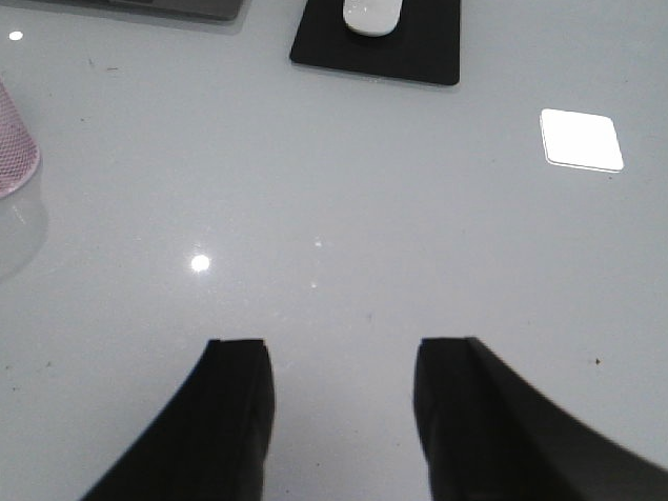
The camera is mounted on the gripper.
> Determine whether pixel 471,144 is positioned at a distance of less than 340 mm from the camera.
[A] No
[B] Yes
A
> What's the z-distance of pixel 658,252 from the camera?
[A] 574 mm
[B] 832 mm
[C] 397 mm
C
> Camera distance of pixel 498,444?
[A] 21 mm
[B] 41 mm
[C] 81 mm
[D] 10 mm
C
> Give me the direct distance from pixel 471,144 to pixel 200,156.
[A] 230 mm
[B] 94 mm
[C] 147 mm
A
> Distance, pixel 498,444 to pixel 623,386?
[A] 114 mm
[B] 305 mm
[C] 187 mm
B
> At what distance from the camera does pixel 623,386 appear?
[A] 161 mm
[B] 78 mm
[C] 335 mm
[D] 37 mm
C
> quick check: pixel 200,156 or pixel 101,296 closer to cam?
[A] pixel 200,156
[B] pixel 101,296
B
